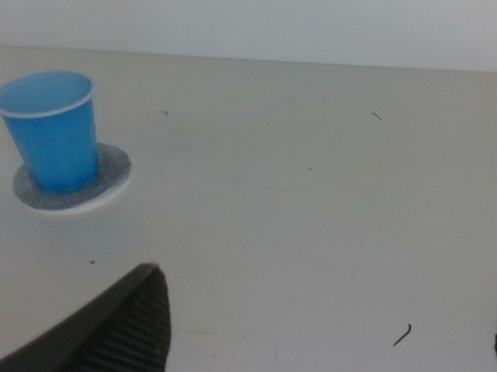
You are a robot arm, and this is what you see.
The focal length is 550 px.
[request] How far does the arm still need to advance before the fingertips are even with the cup located at (41, 102)?
[a] 1.124 m
[b] 0.296 m
[c] 0.577 m
[d] 2.189 m
[reply] b
[request] sideways move needed to align with the cup located at (41, 102)?
[a] 0.207 m right
[b] 0.207 m left
[reply] b
